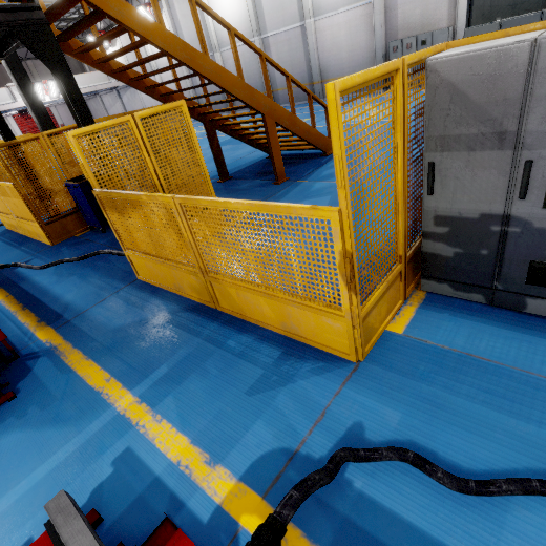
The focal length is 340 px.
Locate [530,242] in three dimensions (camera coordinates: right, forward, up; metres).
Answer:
(2.16, 2.77, 0.25)

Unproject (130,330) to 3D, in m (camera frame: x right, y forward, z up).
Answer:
(-1.82, 4.34, -0.75)

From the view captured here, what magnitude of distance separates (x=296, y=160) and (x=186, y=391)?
826cm

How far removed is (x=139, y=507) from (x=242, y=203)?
2447 mm

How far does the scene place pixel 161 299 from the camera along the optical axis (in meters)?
4.83

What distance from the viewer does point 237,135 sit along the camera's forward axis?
9.86m

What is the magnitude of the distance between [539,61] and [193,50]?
5.57m

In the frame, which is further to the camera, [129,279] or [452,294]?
[129,279]

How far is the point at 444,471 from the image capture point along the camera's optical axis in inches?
80.7

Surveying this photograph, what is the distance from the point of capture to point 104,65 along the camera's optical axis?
7.00m

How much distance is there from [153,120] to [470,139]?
4511 mm

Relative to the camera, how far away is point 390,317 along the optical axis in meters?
3.38

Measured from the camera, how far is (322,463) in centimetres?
234

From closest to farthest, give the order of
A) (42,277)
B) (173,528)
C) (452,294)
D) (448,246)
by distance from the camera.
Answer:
(173,528) < (448,246) < (452,294) < (42,277)

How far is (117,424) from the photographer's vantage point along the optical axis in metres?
3.07

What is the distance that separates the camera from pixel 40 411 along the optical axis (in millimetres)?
3445

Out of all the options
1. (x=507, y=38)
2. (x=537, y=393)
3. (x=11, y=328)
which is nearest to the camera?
(x=537, y=393)

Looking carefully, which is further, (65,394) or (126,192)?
(126,192)

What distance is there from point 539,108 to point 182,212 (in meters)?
3.12

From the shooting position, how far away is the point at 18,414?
348cm

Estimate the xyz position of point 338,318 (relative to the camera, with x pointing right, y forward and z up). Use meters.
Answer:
(0.57, 2.88, -0.40)

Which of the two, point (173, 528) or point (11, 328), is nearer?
point (173, 528)

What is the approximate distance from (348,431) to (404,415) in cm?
45
